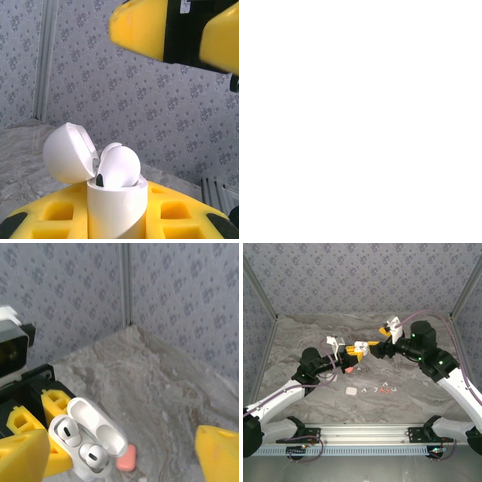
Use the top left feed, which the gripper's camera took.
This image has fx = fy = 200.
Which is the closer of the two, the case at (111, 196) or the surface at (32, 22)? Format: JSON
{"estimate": "case at (111, 196)"}
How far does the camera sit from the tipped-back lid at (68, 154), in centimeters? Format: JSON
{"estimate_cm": 6.5}
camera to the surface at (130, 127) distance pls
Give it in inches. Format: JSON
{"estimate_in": 29.5}
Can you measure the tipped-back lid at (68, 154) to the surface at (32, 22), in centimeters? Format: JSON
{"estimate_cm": 76.0}
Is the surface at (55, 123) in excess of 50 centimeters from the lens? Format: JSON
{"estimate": true}
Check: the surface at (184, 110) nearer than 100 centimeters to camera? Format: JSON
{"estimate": true}
